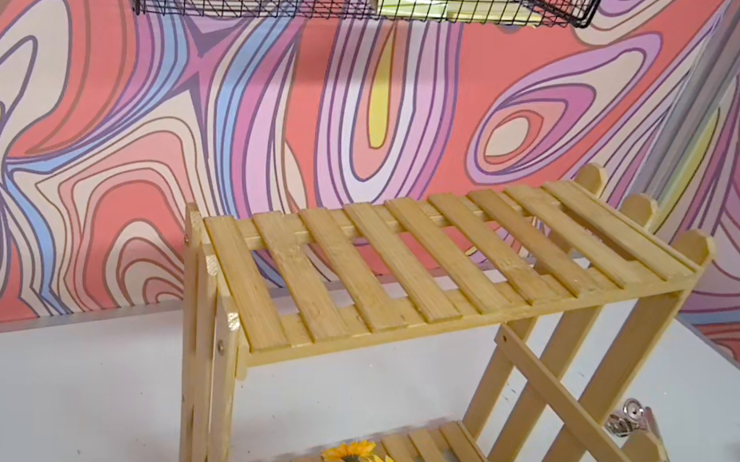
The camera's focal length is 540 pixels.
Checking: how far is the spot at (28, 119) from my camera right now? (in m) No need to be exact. I'd say 0.46 m.
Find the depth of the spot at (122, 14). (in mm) Approximately 467 mm.
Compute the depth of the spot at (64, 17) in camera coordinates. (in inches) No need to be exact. Roughly 17 in from the viewpoint.
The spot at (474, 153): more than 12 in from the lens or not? Yes.
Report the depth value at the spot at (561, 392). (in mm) That's 475 mm.
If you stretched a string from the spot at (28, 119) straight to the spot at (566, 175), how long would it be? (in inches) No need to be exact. Roughly 29 in in a straight line.
